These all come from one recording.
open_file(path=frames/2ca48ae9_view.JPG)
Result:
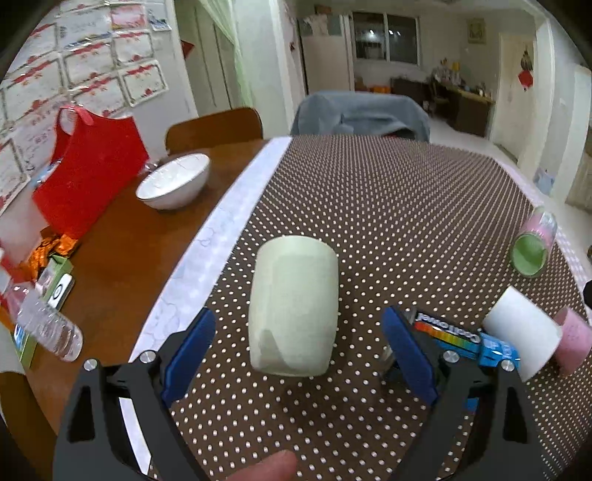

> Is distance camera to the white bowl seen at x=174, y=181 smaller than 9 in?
No
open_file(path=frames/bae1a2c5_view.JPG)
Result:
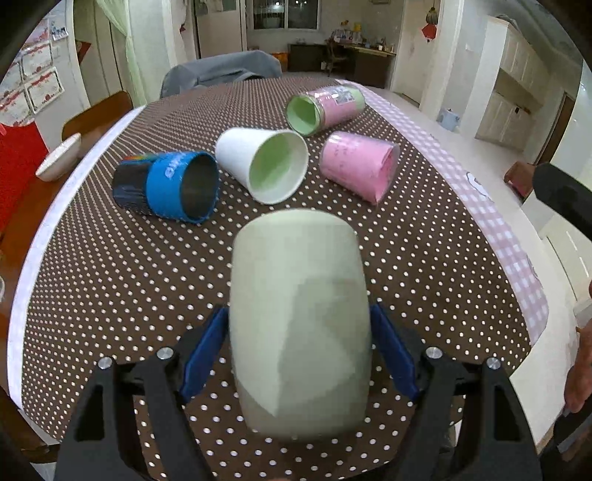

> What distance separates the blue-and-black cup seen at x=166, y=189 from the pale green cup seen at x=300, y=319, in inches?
6
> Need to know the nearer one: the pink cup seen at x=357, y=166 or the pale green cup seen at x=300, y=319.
pale green cup
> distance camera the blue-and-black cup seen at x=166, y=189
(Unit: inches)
6
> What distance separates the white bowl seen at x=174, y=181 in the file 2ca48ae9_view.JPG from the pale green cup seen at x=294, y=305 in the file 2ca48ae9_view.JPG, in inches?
17
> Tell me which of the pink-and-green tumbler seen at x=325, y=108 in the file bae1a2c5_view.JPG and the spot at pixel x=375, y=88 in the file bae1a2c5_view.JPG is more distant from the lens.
spot at pixel x=375, y=88 in the file bae1a2c5_view.JPG
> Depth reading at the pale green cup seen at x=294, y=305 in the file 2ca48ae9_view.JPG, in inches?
6
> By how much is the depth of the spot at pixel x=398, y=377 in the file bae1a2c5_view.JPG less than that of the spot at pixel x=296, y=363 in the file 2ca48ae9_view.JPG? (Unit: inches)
3
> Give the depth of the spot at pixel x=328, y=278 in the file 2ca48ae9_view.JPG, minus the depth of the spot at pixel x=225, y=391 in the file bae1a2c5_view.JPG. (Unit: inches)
2
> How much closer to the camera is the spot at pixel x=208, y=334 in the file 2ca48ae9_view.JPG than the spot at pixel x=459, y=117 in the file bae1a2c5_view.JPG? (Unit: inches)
80
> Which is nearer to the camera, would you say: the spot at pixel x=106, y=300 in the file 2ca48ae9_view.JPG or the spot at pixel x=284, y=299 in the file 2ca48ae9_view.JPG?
spot at pixel x=284, y=299 in the file 2ca48ae9_view.JPG
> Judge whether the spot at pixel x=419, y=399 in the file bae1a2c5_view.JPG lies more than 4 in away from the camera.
No
